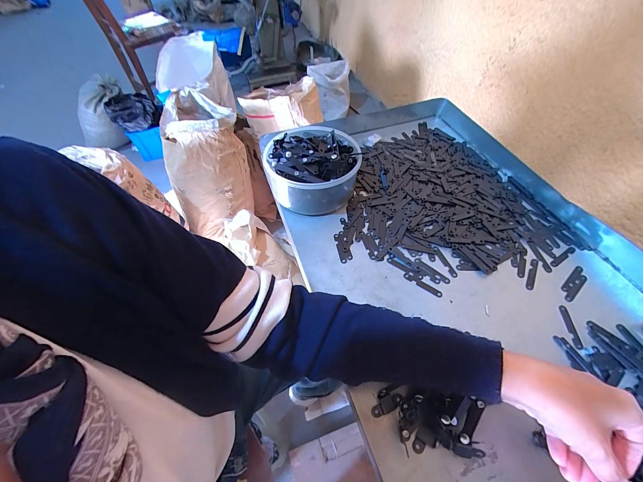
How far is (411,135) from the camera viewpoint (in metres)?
0.571

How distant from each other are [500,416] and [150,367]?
0.319m

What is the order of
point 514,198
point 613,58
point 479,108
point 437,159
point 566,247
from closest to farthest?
point 566,247 → point 514,198 → point 437,159 → point 613,58 → point 479,108

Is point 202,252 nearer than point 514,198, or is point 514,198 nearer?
point 202,252

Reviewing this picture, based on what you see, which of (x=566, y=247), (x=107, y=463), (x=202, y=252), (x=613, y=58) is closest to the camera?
(x=107, y=463)

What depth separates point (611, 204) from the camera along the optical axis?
0.982 m

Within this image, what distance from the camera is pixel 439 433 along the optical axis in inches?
9.46

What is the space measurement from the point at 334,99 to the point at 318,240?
214.2cm

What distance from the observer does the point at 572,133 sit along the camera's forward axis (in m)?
1.042

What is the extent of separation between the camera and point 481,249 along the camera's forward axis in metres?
0.383

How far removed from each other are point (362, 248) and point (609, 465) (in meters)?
0.290

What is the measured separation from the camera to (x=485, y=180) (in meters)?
0.472

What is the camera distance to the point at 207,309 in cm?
22.2

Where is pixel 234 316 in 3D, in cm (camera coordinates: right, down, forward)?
(-7.5, 6.6, 23.6)

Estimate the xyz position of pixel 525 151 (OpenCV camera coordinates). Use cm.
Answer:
(94.7, -41.4, 126.0)

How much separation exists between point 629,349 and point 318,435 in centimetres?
90.6

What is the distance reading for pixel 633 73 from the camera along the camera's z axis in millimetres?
862

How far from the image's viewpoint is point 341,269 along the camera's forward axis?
1.229 ft

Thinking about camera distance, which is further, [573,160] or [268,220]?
[268,220]

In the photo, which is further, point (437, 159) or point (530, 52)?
point (530, 52)

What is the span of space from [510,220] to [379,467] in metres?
0.376

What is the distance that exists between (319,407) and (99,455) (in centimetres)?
85.1

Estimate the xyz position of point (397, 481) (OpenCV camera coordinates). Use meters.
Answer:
(0.067, 0.213, 0.241)
